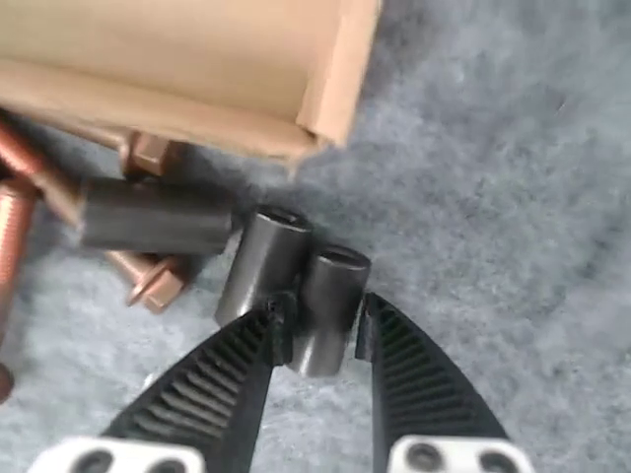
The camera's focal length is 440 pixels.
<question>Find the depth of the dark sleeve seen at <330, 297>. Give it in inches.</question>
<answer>4.5 in.</answer>
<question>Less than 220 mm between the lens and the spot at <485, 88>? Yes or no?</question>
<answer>Yes.</answer>
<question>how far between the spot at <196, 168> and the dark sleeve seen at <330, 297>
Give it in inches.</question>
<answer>2.0 in.</answer>
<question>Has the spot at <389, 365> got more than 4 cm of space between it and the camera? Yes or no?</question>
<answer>Yes.</answer>
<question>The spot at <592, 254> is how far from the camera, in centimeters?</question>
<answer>12.9 cm.</answer>
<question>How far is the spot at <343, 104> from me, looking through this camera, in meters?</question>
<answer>0.076 m.</answer>
